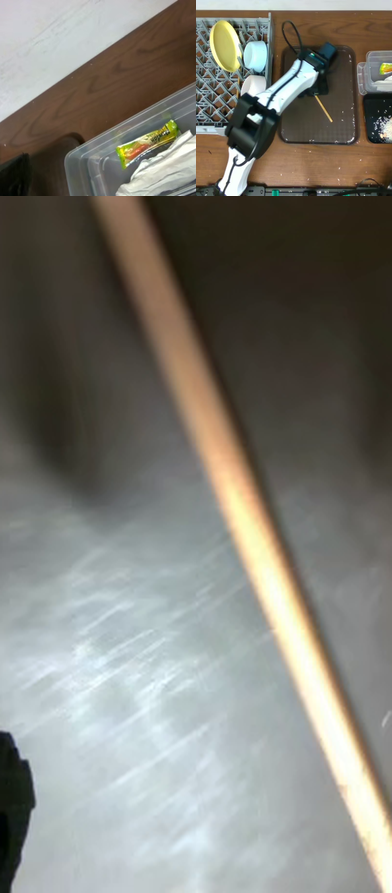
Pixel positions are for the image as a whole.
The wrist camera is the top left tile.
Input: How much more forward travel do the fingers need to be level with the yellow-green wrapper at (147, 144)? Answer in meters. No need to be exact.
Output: About 0.22 m
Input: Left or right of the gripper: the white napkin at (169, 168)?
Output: Right
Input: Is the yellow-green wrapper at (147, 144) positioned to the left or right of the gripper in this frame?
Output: Right
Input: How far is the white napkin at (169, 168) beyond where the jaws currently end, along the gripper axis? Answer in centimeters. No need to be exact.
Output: About 18 cm
